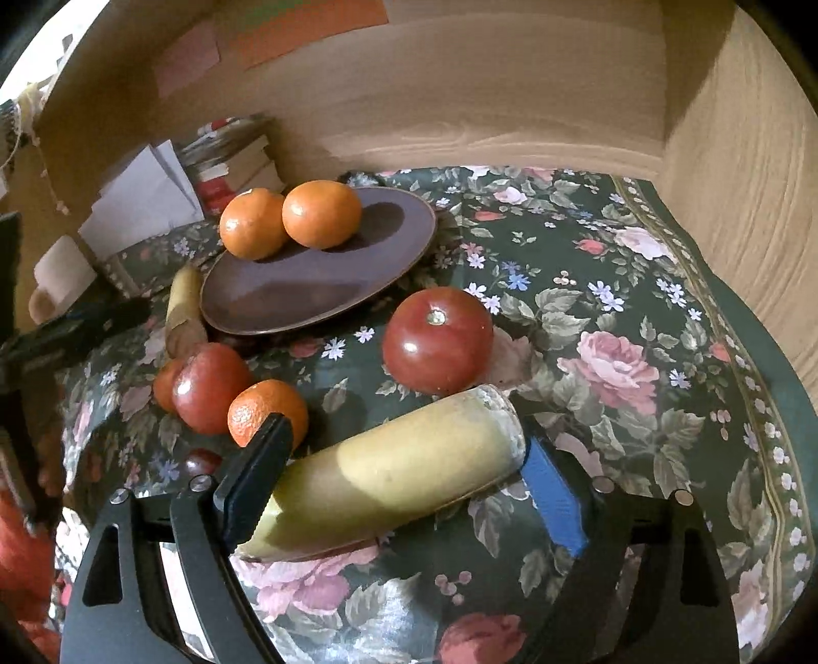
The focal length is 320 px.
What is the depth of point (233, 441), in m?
0.14
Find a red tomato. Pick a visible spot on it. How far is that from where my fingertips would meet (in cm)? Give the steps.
Where the fingertips would meet: at (403, 425), depth ~ 12.9 cm
Red tomato: at (437, 339), depth ~ 11.9 cm
Forward = object depth - fingertip depth = 11.9 - 12.9 = -1.0 cm
Right of the fingertips ~ 1.3 cm
Down from the fingertips ~ -3.6 cm
Distance = sqrt(forward**2 + right**2 + down**2) = sqrt((-1.0)**2 + 1.3**2 + (-3.6)**2) = 4.0 cm
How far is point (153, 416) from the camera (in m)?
0.16
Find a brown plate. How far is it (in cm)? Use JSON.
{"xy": [327, 281], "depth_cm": 21.7}
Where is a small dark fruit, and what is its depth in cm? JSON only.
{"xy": [199, 462], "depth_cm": 12.1}
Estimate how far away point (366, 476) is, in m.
0.09
